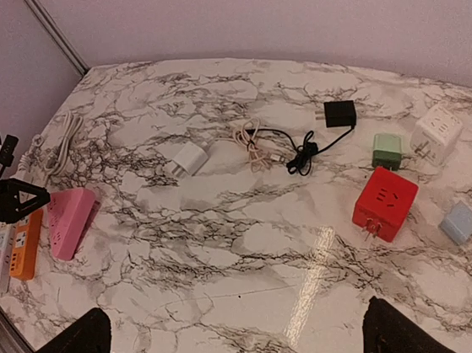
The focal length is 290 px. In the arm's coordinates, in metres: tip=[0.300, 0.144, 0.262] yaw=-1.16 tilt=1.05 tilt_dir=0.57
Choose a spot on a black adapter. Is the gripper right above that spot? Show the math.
Black adapter: pixel (340, 114)
Going straight down, the gripper lands at: (293, 338)
Offset right in the image ≈ 0.110 m
Offset up in the image ≈ 0.299 m
Image right, in the arm's axes = (cos(yaw), sin(yaw)) = (cos(-1.16), sin(-1.16)) = (0.399, -0.917)
Image up, in the arm's axes = (-sin(yaw), cos(yaw)) = (0.917, 0.399)
Move = offset right × image right + offset up × image up = 0.110 × (0.399, -0.917) + 0.299 × (0.917, 0.399) = (0.318, 0.018) m
New position = tip + move = (0.300, 0.144) + (0.318, 0.018) = (0.618, 0.162) m
Length of the move = √(0.318² + 0.018²) = 0.319 m
Lined up (within 0.02 m)? 0.319 ≥ 0.02, so no
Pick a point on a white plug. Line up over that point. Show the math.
White plug: pixel (436, 133)
Going straight down, the gripper lands at: (293, 338)
Offset right in the image ≈ 0.226 m
Offset up in the image ≈ 0.210 m
Image right, in the arm's axes = (cos(yaw), sin(yaw)) = (cos(-1.16), sin(-1.16)) = (0.399, -0.917)
Image up, in the arm's axes = (-sin(yaw), cos(yaw)) = (0.917, 0.399)
Move = offset right × image right + offset up × image up = 0.226 × (0.399, -0.917) + 0.210 × (0.917, 0.399) = (0.283, -0.123) m
New position = tip + move = (0.300, 0.144) + (0.283, -0.123) = (0.583, 0.021) m
Length of the move = √(0.283² + (-0.123)²) = 0.309 m
Lined up before moving (within 0.02 m)? 0.309 ≥ 0.02, so no
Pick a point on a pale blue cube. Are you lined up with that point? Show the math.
Pale blue cube: pixel (460, 223)
Going straight down, the gripper lands at: (293, 338)
Offset right in the image ≈ 0.227 m
Offset up in the image ≈ 0.094 m
Image right, in the arm's axes = (cos(yaw), sin(yaw)) = (cos(-1.16), sin(-1.16)) = (0.399, -0.917)
Image up, in the arm's axes = (-sin(yaw), cos(yaw)) = (0.917, 0.399)
Move = offset right × image right + offset up × image up = 0.227 × (0.399, -0.917) + 0.094 × (0.917, 0.399) = (0.177, -0.171) m
New position = tip + move = (0.300, 0.144) + (0.177, -0.171) = (0.477, -0.027) m
Length of the move = √(0.177² + (-0.171)²) = 0.246 m
Lined up (within 0.02 m)? 0.246 ≥ 0.02, so no
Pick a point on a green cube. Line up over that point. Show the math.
Green cube: pixel (387, 144)
Going straight down, the gripper lands at: (293, 338)
Offset right in the image ≈ 0.162 m
Offset up in the image ≈ 0.228 m
Image right, in the arm's axes = (cos(yaw), sin(yaw)) = (cos(-1.16), sin(-1.16)) = (0.399, -0.917)
Image up, in the arm's axes = (-sin(yaw), cos(yaw)) = (0.917, 0.399)
Move = offset right × image right + offset up × image up = 0.162 × (0.399, -0.917) + 0.228 × (0.917, 0.399) = (0.274, -0.058) m
New position = tip + move = (0.300, 0.144) + (0.274, -0.058) = (0.574, 0.086) m
Length of the move = √(0.274² + (-0.058)²) = 0.280 m
Lined up before moving (within 0.02 m)? 0.280 ≥ 0.02, so no
